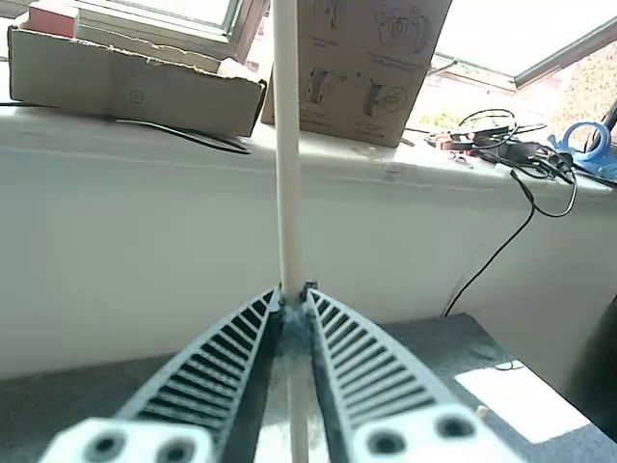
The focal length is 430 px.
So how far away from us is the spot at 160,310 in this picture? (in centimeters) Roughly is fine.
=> 48
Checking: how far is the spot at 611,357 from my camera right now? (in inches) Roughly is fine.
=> 47
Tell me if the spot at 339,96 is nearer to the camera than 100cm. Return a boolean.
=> true
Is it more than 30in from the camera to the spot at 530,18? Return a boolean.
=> true
